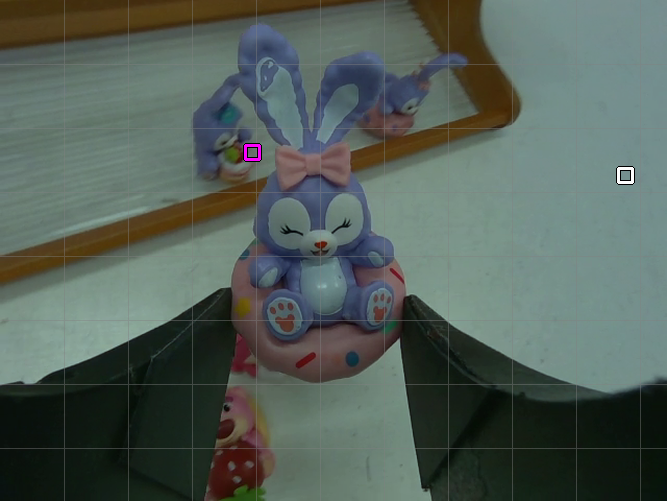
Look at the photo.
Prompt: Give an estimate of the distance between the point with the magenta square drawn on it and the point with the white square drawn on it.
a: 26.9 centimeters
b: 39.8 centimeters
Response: b

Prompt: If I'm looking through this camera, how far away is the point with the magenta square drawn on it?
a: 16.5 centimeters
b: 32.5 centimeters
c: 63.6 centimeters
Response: b

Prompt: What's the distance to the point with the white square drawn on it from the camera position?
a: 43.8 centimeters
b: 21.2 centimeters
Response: a

